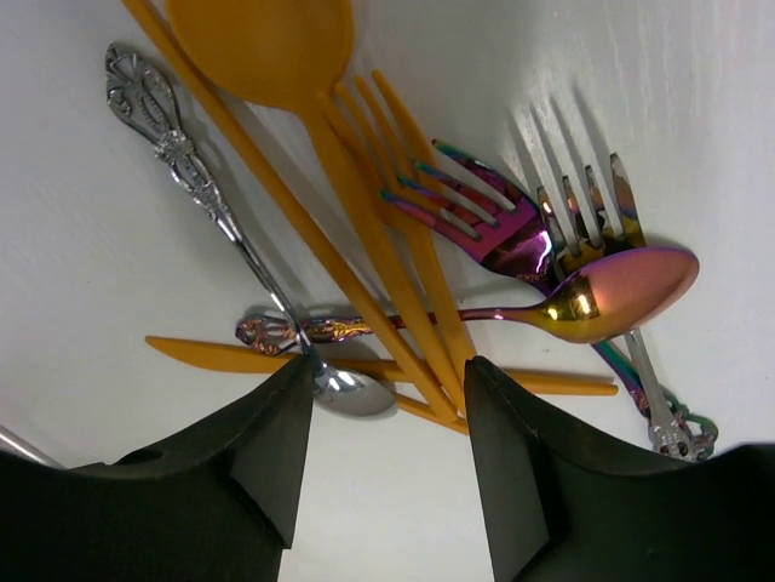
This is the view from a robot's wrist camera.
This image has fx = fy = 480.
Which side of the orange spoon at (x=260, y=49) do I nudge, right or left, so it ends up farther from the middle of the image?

Right

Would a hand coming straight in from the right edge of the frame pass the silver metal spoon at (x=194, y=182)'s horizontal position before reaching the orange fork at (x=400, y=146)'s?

No

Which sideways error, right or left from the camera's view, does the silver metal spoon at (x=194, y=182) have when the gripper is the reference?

Left

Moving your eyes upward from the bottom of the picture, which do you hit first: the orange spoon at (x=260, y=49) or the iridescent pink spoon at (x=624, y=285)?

The iridescent pink spoon

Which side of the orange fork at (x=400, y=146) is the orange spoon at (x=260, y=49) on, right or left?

Left

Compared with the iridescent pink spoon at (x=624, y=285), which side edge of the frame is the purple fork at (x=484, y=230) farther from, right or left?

Right

